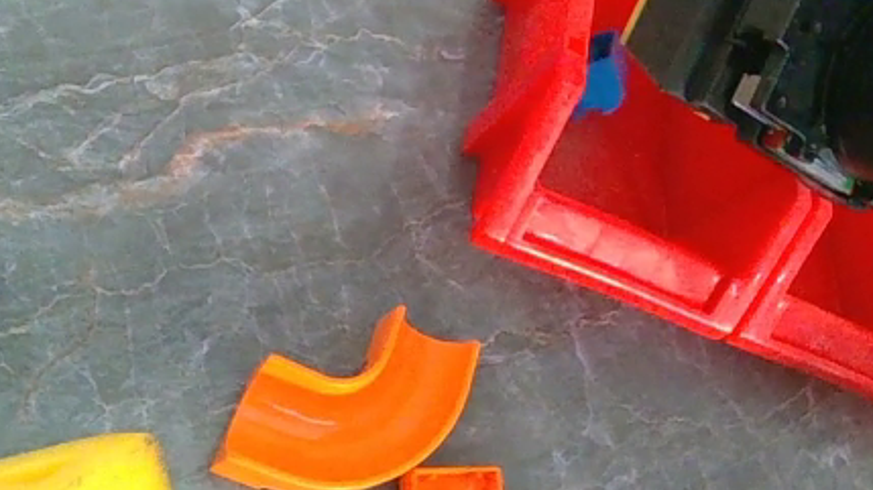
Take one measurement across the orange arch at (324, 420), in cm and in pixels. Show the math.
Physical span ~ 8.6 cm
Edge pixels: (215, 462), (479, 361)
Span in the image = sqrt((479 - 215)**2 + (462 - 361)**2) = 283 px
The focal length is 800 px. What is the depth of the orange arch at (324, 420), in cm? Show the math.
Depth = focal length * physical span / span in the image = 800 * 8.6 / 283 = 24.3 cm
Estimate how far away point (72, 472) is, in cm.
8.1
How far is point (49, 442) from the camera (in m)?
0.206
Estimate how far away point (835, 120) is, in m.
0.224
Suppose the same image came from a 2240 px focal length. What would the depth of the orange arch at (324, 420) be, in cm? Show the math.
Depth = focal length * physical span / span in the image = 2240 * 8.6 / 283 = 68.1 cm
